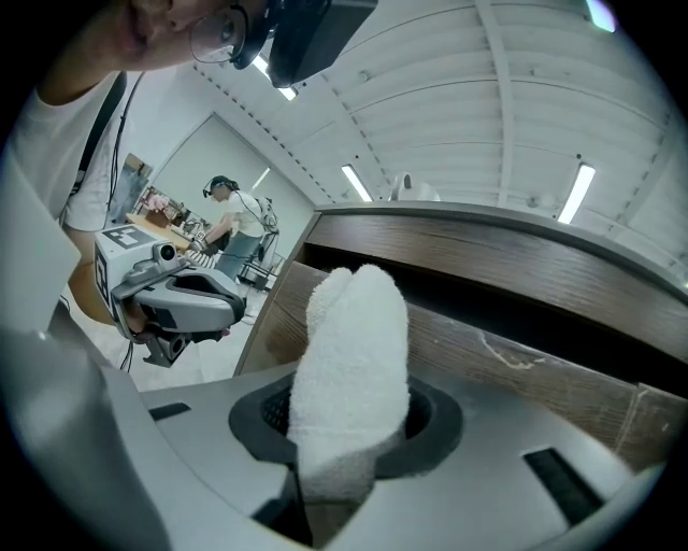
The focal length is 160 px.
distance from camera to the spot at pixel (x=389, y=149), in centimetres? 233.0 centimetres
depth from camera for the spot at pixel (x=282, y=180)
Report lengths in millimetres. 3977 millimetres
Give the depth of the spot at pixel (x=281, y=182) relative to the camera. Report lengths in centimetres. 398.3 centimetres
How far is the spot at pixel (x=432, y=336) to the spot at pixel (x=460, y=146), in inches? 110.5 inches
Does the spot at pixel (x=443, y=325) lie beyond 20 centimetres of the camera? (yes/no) no
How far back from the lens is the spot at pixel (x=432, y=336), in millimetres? 112 millimetres
